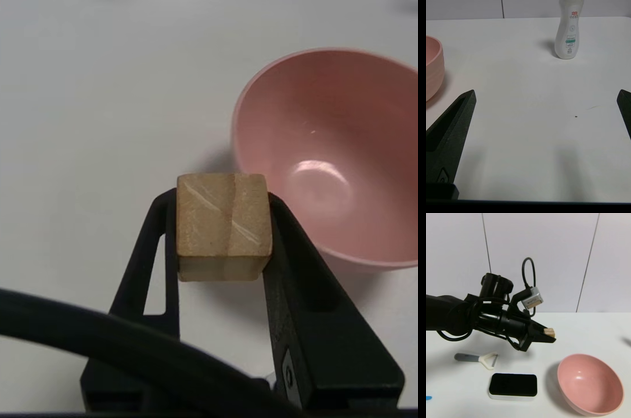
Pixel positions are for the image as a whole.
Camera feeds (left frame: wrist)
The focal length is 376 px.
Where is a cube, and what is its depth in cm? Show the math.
Pixel: (223, 223)
Endpoints: (224, 173), (224, 280)
Span in pixels = 280 - 173 = 107 px
Actual span ~ 3.8 cm
Distance from the camera = focal length * actual span / span in pixels = 376 * 3.8 / 107 = 13.4 cm
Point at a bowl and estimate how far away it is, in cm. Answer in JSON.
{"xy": [360, 157], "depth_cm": 27.6}
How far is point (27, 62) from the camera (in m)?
0.330
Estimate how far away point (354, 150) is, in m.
0.277
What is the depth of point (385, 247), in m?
0.241
